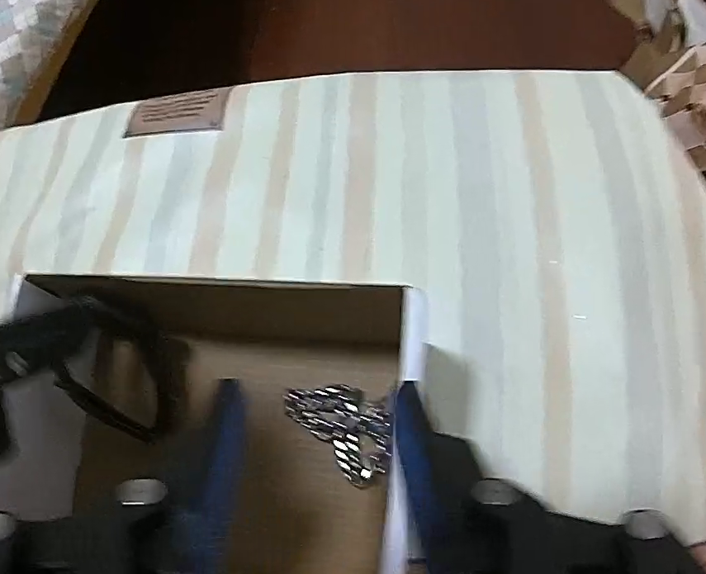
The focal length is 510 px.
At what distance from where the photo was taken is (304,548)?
20.0 centimetres

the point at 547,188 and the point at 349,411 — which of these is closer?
the point at 349,411

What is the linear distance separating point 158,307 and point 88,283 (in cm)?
3.3

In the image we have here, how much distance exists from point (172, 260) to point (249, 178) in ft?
0.204

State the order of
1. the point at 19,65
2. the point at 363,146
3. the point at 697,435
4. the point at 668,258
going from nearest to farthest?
the point at 697,435
the point at 668,258
the point at 363,146
the point at 19,65

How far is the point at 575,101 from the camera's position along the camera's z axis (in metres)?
0.254

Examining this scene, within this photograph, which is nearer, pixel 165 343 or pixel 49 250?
pixel 165 343

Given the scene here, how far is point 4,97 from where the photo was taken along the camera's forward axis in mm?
410

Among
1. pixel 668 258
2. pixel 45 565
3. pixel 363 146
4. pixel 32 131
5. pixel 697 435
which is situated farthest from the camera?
pixel 32 131

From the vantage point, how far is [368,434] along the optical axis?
8.34 inches

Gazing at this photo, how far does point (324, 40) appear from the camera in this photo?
2.997 ft

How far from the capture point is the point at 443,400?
21.6cm

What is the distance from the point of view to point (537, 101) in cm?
25.9

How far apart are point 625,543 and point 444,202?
0.201 meters

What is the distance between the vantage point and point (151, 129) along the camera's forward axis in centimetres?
30.1

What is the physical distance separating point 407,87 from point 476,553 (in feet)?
0.849

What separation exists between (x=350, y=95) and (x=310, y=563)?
9.75 inches

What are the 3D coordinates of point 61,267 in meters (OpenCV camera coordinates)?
(-0.178, -0.011, 0.276)

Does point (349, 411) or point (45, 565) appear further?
point (349, 411)

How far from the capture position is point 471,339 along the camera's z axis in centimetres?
22.3

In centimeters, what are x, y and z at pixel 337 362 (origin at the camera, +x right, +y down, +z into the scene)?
(-0.7, 3.4, 22.8)

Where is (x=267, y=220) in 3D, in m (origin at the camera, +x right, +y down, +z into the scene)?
(-0.044, -0.035, 0.263)

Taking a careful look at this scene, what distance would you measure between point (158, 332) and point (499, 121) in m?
0.209
